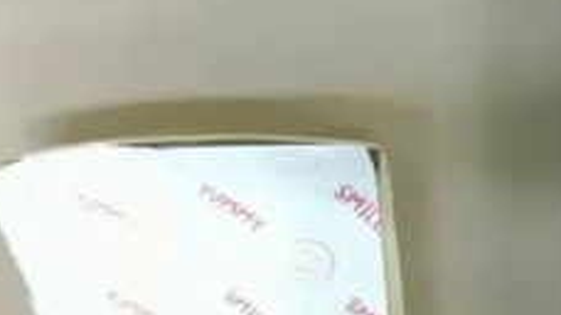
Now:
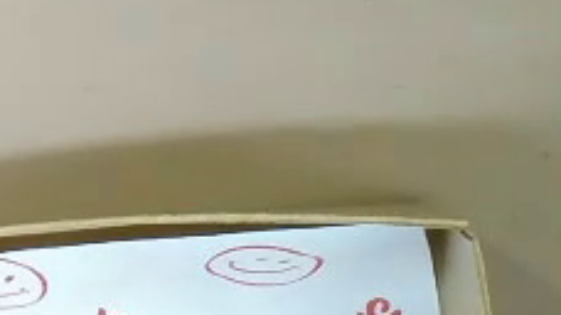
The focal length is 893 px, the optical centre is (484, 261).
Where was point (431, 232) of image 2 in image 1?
[371, 150]
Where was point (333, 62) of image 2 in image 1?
[329, 67]
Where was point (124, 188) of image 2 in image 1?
[220, 122]
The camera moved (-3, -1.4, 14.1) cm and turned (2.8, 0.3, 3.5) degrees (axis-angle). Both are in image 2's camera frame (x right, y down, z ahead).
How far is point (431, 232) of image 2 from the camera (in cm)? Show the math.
Same point in image 1: (371, 150)
Lens distortion: small
Without the rotation = (371, 150) rotated by (-2.8, -0.3, -3.5) degrees = (362, 201)
Shift in x = 362 - 431 = -69 px
Pixels from centre = 362 - 484 = -122 px
Depth = (focal length * move right - pixels from centre * move ahead) / shift = (893 * (-3) - (-122) * 14.1) / (-69) = (-2679 - (-1720.2)) / (-69) = -958.8 / (-69) = 13.9 cm
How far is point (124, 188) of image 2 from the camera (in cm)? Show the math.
Same point in image 1: (220, 122)
Lens distortion: too large to triangulate
Estimated depth ≈ 13.9 cm
